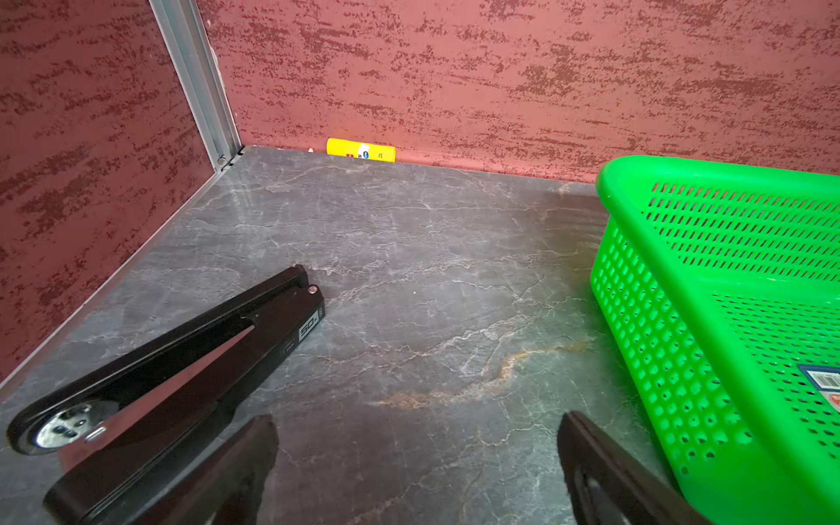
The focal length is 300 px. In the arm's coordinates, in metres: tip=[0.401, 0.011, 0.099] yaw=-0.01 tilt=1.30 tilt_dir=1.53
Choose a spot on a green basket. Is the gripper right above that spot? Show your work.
Green basket: pixel (659, 340)
Going straight down, the gripper lands at: (400, 496)
Gap right in the picture ≈ 0.149 m
Gap up in the picture ≈ 0.062 m
Picture right, in the arm's axes = (cos(yaw), sin(yaw)) = (cos(-0.01), sin(-0.01)) = (1.000, -0.010)
Picture up, in the arm's axes = (-sin(yaw), cos(yaw)) = (0.010, 1.000)
Move = gap right · picture right + gap up · picture up = 0.149 · (1.000, -0.010) + 0.062 · (0.010, 1.000) = (0.150, 0.061) m
Target = tip + move = (0.401, 0.011) + (0.150, 0.061) = (0.551, 0.072) m
Distance to move = √(0.150² + 0.061²) = 0.162 m
Lined up (within 0.02 m)? 0.162 ≥ 0.02, so no
